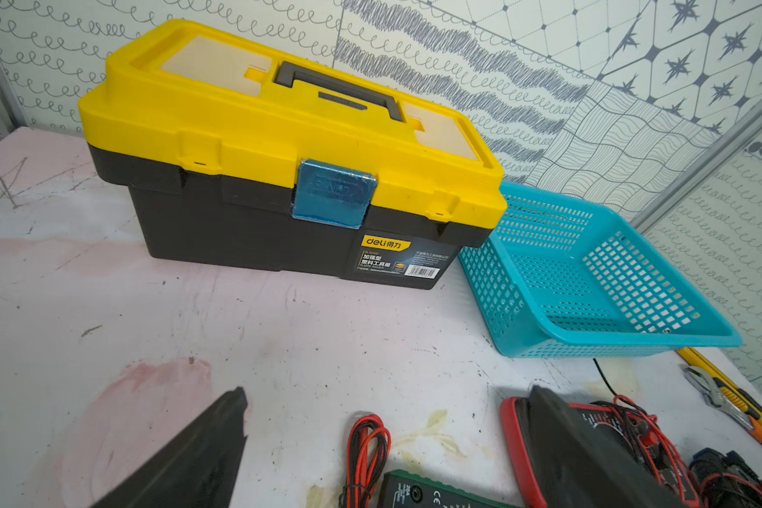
Is the pointing axis of your fingers within 2 inches of the yellow-lidded black toolbox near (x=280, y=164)? Write 1 for yes and 0 for no. Answer: 0
How far must you still advance to be level with the yellow-lidded black toolbox, in inches? A rough figure will do. Spell it out. Answer: Seven inches
